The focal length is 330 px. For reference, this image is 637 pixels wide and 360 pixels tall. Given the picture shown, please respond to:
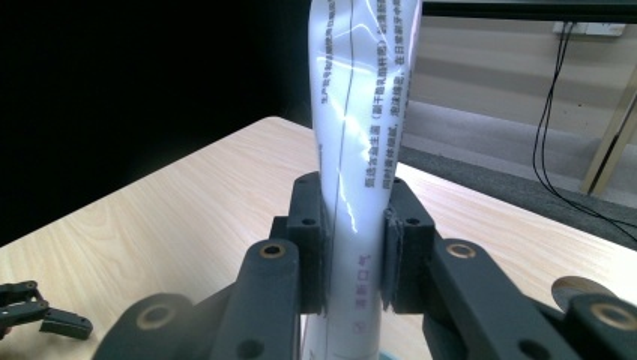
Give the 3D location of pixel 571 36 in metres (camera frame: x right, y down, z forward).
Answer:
(0.829, -0.468, 1.059)

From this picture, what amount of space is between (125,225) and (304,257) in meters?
0.447

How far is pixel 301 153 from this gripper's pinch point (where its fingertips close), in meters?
0.422

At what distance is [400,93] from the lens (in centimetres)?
7.8

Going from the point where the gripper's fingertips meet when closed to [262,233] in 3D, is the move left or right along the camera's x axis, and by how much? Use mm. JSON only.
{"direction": "left", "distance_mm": 75}

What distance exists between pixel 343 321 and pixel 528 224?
1.120ft

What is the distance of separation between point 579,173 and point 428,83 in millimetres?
715

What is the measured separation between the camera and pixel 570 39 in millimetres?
1065

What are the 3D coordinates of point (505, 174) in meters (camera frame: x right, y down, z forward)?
(0.873, -0.022, 1.513)

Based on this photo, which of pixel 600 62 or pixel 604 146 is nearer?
pixel 600 62

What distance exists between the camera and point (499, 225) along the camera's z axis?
35.1 cm

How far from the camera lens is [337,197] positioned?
82mm

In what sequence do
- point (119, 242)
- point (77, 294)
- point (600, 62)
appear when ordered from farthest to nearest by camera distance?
point (600, 62), point (119, 242), point (77, 294)

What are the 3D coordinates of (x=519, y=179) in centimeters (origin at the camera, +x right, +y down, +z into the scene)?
(91.2, -0.1, 147.3)

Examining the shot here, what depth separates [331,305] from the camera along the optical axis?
8.6 cm

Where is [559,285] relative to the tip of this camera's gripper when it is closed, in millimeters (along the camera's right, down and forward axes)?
(206, 88, 176)

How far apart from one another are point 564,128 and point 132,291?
146.6 cm

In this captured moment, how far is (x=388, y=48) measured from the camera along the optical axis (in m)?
0.076

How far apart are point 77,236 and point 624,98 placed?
1.499 m

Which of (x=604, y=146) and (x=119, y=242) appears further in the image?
(x=604, y=146)

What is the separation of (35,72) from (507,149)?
5.532 ft

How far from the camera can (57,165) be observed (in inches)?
24.72

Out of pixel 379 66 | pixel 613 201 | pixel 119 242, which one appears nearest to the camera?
pixel 379 66

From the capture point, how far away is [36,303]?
0.289m

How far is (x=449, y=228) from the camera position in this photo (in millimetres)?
357

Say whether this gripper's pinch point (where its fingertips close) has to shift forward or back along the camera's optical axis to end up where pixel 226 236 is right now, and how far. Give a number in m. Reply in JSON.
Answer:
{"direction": "forward", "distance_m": 0.284}

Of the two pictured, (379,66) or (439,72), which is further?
(439,72)
